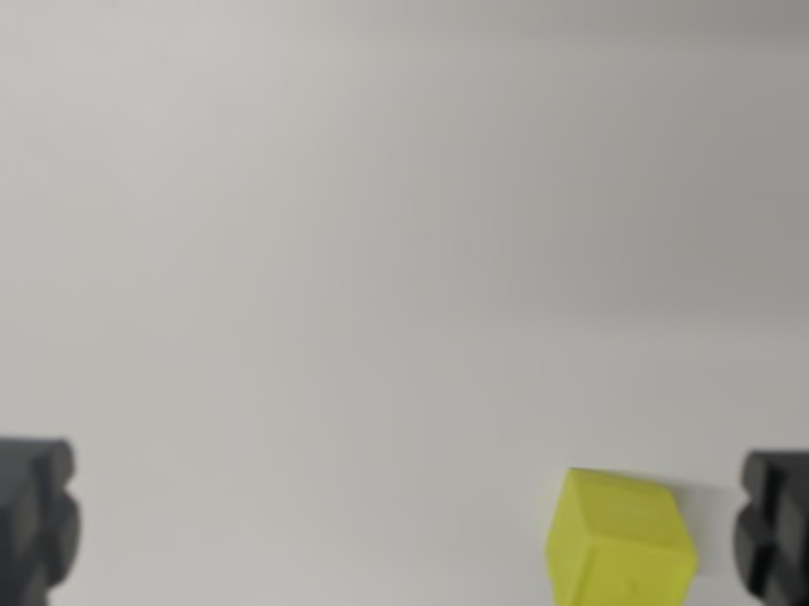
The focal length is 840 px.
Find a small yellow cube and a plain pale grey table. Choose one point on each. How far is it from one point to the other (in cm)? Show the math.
Small yellow cube: pixel (618, 556), depth: about 39.2 cm
Plain pale grey table: pixel (369, 174), depth: about 39.5 cm
Gap across the image: about 21.1 cm
Depth gap = 39.5 - 39.2 = 0.3 cm
Distance = sqrt(gap across the image^2 + depth gap^2) = sqrt(21.1^2 + 0.3^2) = 21.1 cm
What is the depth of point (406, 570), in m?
0.464
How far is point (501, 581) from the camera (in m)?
0.463
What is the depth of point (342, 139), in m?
0.390
